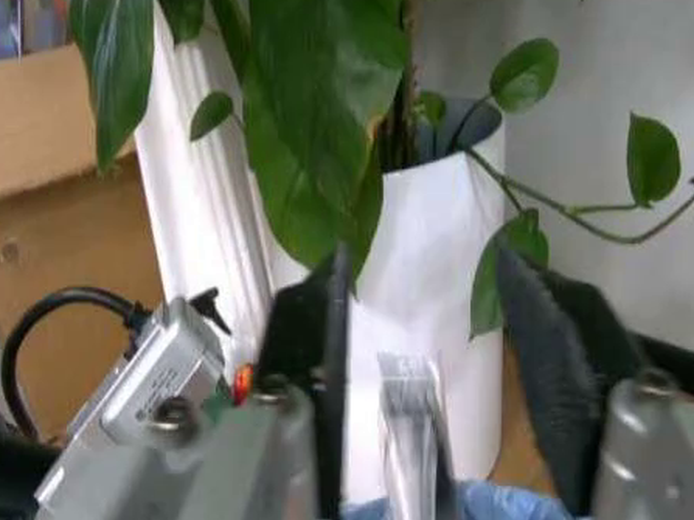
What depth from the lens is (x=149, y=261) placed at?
1.078 meters

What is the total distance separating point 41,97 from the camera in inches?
35.16

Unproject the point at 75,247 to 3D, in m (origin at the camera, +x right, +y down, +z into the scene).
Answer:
(-0.516, -0.017, 0.979)

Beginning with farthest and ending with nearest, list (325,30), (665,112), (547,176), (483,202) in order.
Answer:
(547,176)
(665,112)
(483,202)
(325,30)

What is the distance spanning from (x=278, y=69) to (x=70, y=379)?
81.9 centimetres

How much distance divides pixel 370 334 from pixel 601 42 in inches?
21.24

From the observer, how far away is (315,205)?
1.650 ft

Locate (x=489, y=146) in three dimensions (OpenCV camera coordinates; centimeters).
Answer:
(17.2, -10.2, 59.7)

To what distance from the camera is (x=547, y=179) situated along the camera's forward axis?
3.057ft

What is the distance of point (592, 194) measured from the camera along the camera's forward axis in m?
0.865

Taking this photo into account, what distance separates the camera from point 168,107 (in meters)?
0.860

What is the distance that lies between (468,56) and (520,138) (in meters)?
0.166

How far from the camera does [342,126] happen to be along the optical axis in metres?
0.399

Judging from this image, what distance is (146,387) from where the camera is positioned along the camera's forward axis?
0.653 feet

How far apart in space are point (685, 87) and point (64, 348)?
113.6 centimetres

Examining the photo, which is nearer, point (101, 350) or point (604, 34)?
point (604, 34)

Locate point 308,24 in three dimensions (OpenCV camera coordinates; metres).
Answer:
(-0.030, -0.139, 0.400)

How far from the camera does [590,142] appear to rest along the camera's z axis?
2.802 feet

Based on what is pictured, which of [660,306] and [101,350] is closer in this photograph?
[660,306]

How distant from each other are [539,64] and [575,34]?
0.399m

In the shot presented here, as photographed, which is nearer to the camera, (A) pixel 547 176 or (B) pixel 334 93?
(B) pixel 334 93

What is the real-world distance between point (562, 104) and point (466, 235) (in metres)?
0.395

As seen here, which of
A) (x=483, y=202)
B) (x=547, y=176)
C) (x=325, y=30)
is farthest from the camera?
(x=547, y=176)
